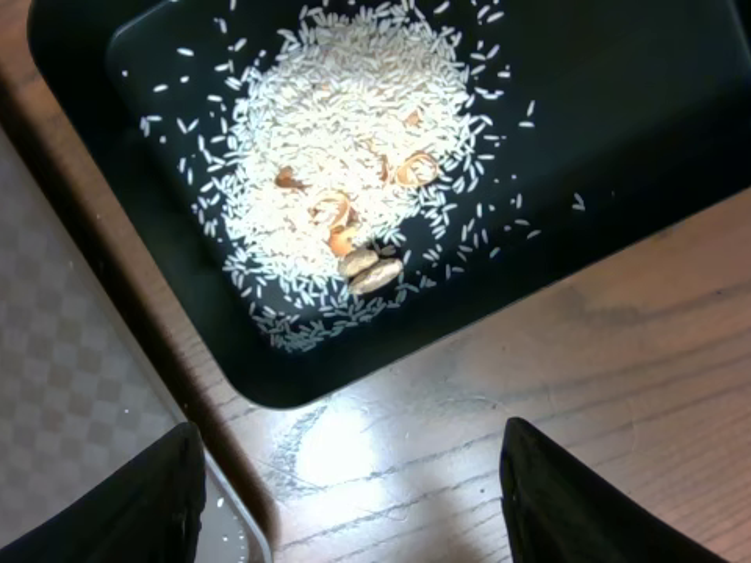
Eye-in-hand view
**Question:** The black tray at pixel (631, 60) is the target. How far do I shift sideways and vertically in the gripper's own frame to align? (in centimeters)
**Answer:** Shift 12.3cm to the right and 6.7cm up.

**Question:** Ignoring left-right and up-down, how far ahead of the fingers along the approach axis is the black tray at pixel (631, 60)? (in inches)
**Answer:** 6.5in from the fingertips.

